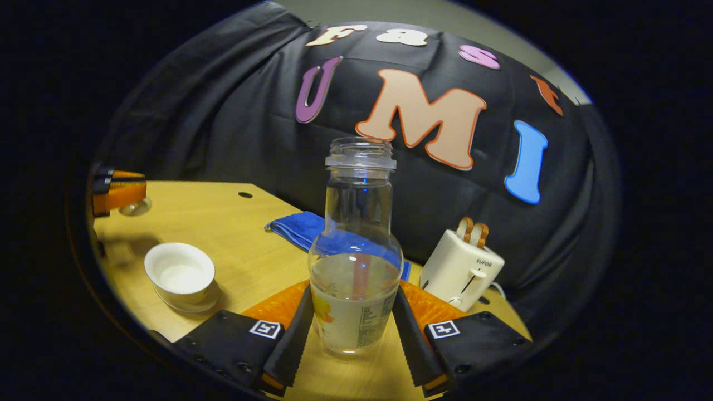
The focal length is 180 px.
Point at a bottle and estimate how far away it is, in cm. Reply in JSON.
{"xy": [355, 257], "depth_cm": 9.2}
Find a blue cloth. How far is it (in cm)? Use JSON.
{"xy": [298, 227], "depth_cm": 42.8}
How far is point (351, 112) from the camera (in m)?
0.53
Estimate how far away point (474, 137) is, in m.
0.41
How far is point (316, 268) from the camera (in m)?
0.10
